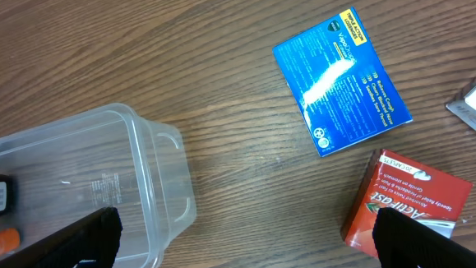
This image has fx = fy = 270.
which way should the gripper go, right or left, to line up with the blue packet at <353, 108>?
right
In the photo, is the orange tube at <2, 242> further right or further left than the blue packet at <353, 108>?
left
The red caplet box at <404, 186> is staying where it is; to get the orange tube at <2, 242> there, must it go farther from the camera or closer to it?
closer
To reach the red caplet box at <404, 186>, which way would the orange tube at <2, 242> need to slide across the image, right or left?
right
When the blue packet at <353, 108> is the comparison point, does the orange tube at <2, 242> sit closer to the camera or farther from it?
farther
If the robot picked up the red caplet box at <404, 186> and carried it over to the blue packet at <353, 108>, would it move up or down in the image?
up
